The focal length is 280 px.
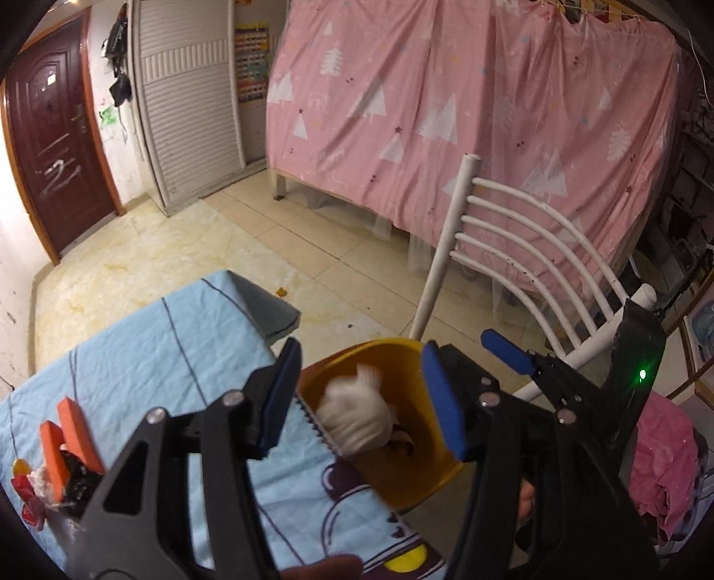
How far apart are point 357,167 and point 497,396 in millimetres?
1346

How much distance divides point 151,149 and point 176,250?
0.749 meters

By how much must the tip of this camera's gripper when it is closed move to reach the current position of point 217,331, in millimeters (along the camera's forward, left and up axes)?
(112, 141, -14)

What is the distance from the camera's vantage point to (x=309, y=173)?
146.6 cm

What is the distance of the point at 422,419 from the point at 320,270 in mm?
1042

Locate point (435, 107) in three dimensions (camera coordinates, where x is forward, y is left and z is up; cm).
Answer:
(96.3, -31.5, 73.7)

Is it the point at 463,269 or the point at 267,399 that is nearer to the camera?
the point at 267,399

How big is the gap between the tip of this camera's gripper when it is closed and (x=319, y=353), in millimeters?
976

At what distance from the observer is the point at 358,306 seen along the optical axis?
48.70 inches

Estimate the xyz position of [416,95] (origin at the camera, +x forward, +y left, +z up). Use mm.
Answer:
(973, -239, 803)

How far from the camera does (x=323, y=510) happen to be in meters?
0.144

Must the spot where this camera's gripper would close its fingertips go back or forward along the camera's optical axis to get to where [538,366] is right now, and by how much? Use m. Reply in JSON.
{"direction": "forward", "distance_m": 0.052}

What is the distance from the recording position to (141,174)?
1.650 meters

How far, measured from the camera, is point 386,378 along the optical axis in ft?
1.432

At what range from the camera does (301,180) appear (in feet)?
5.020

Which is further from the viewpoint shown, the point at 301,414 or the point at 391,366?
the point at 391,366

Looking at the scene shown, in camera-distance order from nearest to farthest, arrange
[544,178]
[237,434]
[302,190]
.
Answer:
[237,434] < [544,178] < [302,190]

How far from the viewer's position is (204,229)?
1562 millimetres

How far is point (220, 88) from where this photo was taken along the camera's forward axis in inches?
56.04

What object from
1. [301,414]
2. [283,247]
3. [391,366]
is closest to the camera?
[301,414]

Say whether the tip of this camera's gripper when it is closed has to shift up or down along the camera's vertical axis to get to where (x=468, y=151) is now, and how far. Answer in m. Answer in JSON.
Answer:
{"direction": "up", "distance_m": 0.552}

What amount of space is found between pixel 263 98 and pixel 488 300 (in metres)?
2.222

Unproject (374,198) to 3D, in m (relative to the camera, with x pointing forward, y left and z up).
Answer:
(1.297, -0.065, 0.405)

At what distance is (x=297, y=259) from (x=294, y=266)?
51mm

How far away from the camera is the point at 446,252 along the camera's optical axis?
0.480 m

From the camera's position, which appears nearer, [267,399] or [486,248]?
[267,399]

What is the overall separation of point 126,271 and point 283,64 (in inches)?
61.62
